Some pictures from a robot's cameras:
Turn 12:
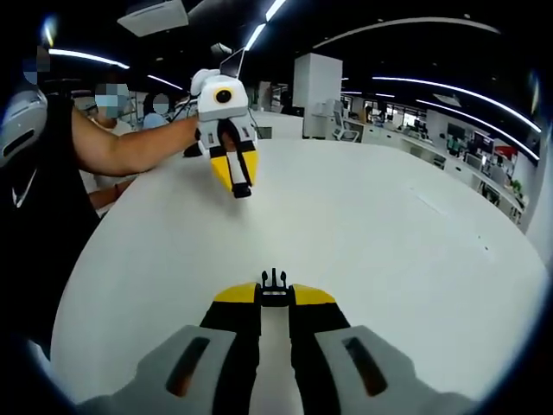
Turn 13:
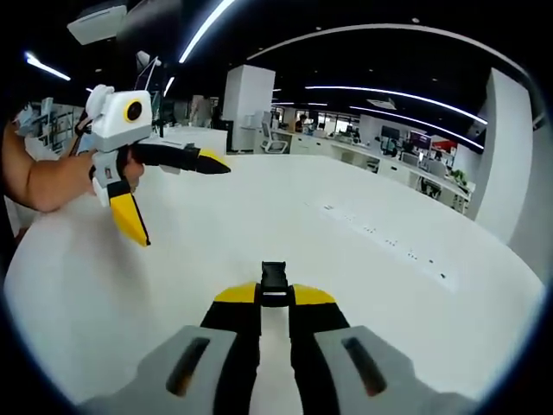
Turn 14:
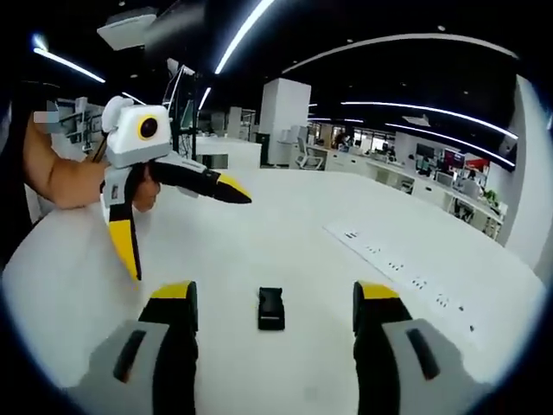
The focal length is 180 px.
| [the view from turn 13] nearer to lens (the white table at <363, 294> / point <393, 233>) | white table at <363, 294> |
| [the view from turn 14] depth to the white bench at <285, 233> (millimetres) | 255 |
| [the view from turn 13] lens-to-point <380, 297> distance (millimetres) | 144 |
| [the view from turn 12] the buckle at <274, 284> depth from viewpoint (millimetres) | 133 |
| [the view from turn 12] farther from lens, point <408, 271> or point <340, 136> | point <340, 136> |
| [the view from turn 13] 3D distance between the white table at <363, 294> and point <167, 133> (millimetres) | 2173 |
